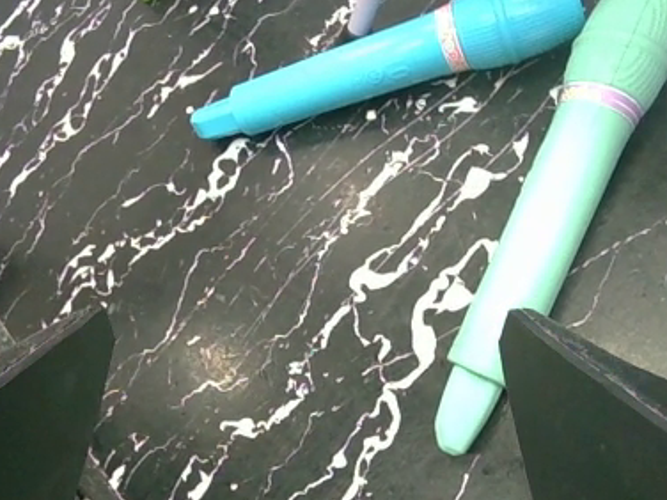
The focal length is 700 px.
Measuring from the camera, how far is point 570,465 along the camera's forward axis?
11.4cm

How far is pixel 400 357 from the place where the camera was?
1.137 feet

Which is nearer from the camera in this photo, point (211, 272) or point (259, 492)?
point (259, 492)

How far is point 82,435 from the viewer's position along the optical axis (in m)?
0.133

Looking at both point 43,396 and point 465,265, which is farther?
point 465,265

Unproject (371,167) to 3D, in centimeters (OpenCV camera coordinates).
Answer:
(2.1, -4.7, 39.3)

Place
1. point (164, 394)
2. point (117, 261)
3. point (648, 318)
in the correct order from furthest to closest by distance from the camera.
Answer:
point (117, 261), point (164, 394), point (648, 318)

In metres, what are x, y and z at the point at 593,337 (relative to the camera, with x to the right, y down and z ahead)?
(0.115, 0.039, 0.314)

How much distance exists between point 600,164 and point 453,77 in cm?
11.4

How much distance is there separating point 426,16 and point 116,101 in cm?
25.1

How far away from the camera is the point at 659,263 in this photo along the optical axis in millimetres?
313

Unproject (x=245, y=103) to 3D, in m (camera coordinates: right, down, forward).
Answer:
(-0.052, -0.087, 0.410)

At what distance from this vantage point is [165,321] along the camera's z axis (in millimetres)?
413

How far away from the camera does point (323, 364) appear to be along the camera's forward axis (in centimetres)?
36.2

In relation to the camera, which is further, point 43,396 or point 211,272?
point 211,272

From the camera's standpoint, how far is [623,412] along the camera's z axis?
3.74 inches

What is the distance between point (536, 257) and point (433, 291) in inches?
2.48

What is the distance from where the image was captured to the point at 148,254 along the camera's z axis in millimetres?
439

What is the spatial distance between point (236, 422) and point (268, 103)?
0.595 ft

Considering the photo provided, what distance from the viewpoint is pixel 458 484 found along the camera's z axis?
1.031 ft

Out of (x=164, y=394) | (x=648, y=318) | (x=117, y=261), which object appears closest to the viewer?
(x=648, y=318)

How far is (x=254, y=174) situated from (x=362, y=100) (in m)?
0.081
